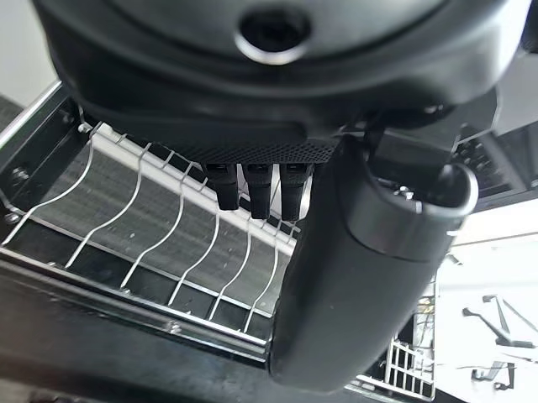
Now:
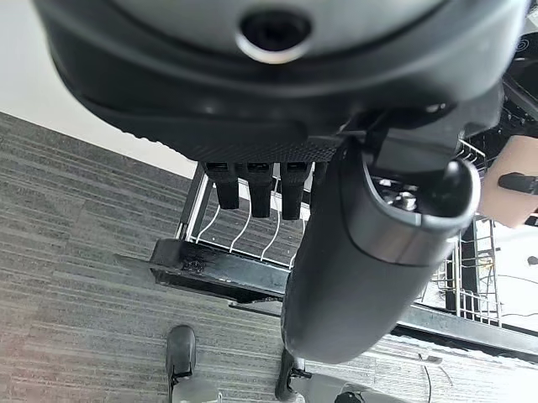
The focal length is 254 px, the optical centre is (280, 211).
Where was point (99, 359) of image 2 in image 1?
out of view
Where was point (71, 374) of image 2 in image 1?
out of view
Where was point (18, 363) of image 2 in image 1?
out of view
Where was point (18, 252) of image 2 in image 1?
out of view
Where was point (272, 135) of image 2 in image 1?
on the gripper
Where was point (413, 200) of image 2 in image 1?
on the gripper
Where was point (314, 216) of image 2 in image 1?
on the gripper
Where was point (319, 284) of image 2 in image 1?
on the gripper
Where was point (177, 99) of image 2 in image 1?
on the gripper
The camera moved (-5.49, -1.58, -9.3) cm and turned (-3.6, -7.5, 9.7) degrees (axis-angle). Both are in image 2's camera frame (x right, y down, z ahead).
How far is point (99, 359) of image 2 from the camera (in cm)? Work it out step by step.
Same point in image 1: out of view, so can't triangulate
Depth by eye ≈ 57.3 cm
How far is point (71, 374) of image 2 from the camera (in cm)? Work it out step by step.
Same point in image 1: out of view, so can't triangulate
Depth by eye ≈ 55.0 cm
